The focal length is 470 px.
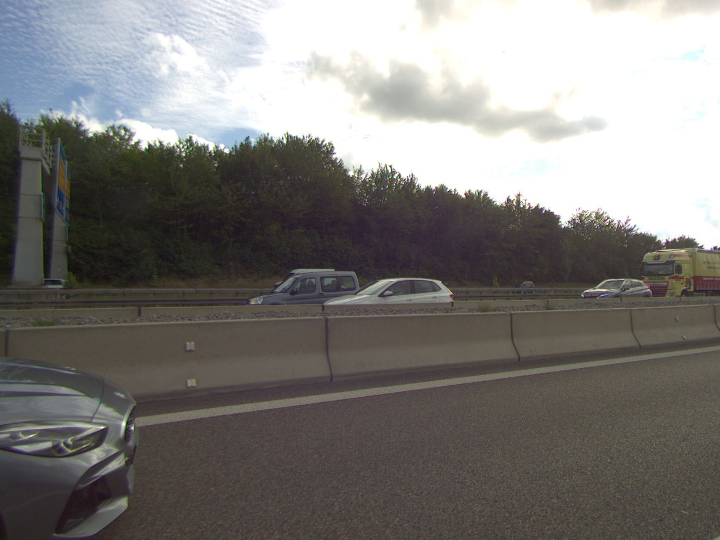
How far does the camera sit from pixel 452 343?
754 cm

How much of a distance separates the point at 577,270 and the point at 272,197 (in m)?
48.5

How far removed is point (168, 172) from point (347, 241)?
64.5 ft

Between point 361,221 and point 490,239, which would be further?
point 490,239

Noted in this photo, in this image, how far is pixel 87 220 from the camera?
44178mm

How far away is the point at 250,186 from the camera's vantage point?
50.0m

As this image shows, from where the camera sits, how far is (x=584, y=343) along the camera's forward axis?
8.88 meters

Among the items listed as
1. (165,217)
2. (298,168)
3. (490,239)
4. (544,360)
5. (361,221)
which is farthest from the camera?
(490,239)

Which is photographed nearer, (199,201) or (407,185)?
(199,201)

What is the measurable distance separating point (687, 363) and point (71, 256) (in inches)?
1744

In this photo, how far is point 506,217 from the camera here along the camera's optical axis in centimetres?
6442

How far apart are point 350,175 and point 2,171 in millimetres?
34742

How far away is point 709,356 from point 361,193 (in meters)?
50.6

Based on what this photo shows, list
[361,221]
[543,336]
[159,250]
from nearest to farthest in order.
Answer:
1. [543,336]
2. [159,250]
3. [361,221]

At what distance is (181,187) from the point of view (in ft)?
148

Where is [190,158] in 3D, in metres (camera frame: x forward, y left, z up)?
(46.67, 16.32, 10.39)

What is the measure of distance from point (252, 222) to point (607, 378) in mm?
46535

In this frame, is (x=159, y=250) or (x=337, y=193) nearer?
(x=159, y=250)

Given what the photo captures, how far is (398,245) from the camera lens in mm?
56669

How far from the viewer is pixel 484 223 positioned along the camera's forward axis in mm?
62807

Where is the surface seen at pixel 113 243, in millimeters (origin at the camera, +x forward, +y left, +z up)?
(42570, 21503, 2286)

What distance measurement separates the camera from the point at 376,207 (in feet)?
186

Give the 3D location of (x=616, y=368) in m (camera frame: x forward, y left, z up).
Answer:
(7.03, -3.96, -1.46)
